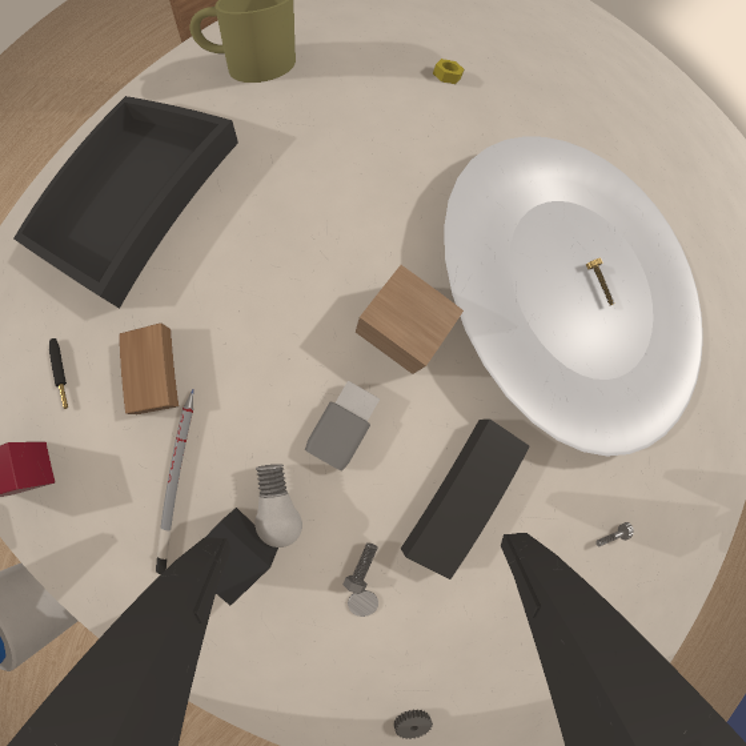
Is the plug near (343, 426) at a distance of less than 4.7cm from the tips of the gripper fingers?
No
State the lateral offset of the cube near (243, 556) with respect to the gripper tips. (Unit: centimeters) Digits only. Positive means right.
-6.5
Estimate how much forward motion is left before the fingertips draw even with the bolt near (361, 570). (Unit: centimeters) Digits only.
6.4
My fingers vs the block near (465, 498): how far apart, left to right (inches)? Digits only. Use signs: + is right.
2.4
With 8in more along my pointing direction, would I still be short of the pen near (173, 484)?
No
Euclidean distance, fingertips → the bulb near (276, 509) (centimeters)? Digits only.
9.0
